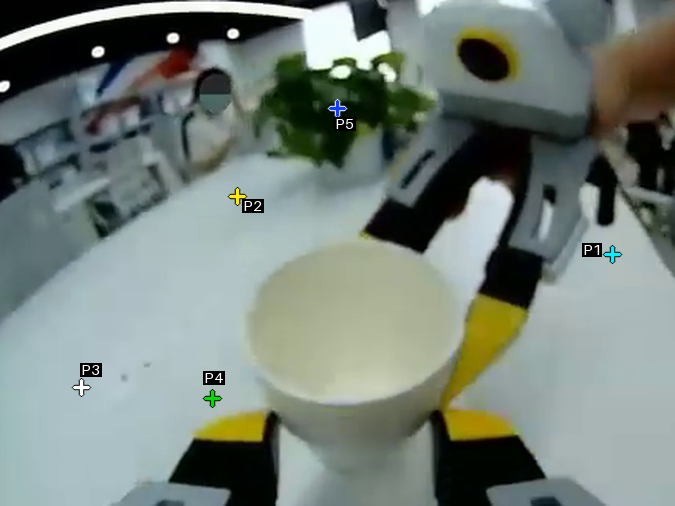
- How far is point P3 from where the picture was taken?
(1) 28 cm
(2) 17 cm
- (1)
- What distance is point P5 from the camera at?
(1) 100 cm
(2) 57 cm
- (2)
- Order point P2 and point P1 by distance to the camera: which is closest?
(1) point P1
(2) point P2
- (1)
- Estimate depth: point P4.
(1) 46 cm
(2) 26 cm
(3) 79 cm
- (2)
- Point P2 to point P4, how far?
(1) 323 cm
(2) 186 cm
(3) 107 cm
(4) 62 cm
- (4)
